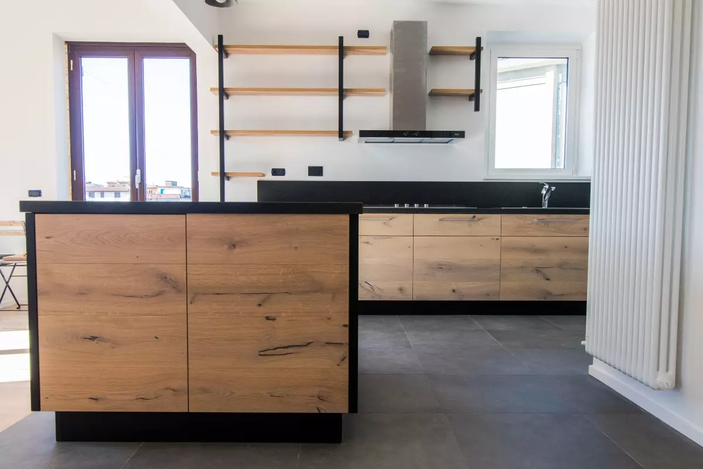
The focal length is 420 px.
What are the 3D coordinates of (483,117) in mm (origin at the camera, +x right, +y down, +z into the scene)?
(1239, -1101, 3965)

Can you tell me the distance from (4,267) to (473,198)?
14.5 feet

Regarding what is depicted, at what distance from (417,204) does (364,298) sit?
107 centimetres

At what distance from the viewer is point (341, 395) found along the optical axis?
141 centimetres

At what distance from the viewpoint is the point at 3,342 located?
268 centimetres

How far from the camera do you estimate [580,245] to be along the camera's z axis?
11.2 feet

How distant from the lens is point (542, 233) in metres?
3.40

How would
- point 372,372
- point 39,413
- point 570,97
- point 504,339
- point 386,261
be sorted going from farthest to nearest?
point 570,97 > point 386,261 > point 504,339 > point 372,372 > point 39,413

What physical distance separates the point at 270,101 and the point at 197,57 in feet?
2.58

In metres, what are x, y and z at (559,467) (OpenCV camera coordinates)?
(0.66, 0.74, 1.33)

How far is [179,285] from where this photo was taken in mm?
1396

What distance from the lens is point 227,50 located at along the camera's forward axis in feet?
12.1

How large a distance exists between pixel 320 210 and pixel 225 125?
287 cm

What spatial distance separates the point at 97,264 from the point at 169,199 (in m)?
3.12

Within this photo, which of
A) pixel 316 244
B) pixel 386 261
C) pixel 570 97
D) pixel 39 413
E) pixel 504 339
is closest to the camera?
pixel 316 244

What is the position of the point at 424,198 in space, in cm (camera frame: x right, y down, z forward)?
(68, -34, 391)

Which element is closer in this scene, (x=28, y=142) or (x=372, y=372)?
(x=372, y=372)

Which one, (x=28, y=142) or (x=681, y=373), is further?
(x=28, y=142)

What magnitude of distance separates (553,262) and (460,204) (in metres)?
0.96

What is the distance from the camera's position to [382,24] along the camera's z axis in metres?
3.86

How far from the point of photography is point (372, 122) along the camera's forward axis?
3.90 m

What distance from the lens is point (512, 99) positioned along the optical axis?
4.11m

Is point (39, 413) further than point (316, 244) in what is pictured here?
Yes
